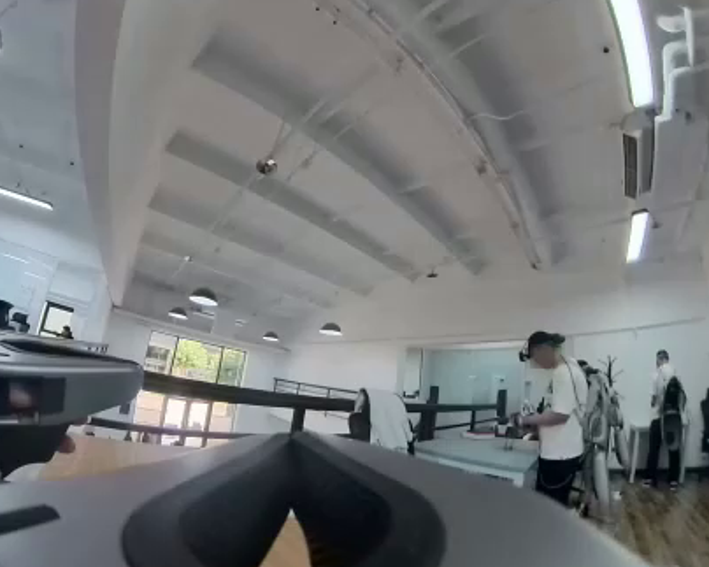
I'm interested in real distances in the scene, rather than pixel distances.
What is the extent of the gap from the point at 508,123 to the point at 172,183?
4520mm

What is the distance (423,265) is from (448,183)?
2593mm

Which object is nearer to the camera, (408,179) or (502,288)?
(408,179)

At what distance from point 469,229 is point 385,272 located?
230.8 centimetres

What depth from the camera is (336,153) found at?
9.434ft

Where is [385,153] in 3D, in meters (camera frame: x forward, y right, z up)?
(3.047, 0.399, 1.523)

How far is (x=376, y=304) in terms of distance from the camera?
658.7 centimetres

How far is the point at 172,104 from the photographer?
213.2cm

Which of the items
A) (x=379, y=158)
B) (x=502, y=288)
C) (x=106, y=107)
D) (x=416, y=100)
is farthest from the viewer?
(x=502, y=288)

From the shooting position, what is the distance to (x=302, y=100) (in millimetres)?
2400

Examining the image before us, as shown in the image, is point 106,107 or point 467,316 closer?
point 106,107

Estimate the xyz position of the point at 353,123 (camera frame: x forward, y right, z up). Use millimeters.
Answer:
(2524, 45, 1613)

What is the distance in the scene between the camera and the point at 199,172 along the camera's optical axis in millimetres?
3341

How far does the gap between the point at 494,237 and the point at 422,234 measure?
1203mm

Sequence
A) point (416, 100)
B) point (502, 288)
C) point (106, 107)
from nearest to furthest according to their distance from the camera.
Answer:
point (106, 107) → point (416, 100) → point (502, 288)

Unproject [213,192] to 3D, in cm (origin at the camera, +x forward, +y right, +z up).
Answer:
(375.3, -219.7, 152.4)

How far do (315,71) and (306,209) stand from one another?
88.29 inches

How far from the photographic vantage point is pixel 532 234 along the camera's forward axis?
12.331ft

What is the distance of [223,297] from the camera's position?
21.228 ft

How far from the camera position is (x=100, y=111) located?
2.711 ft

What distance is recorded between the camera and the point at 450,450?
1.64 metres

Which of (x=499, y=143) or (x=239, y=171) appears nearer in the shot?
(x=499, y=143)

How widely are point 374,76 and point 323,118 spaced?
68.4cm
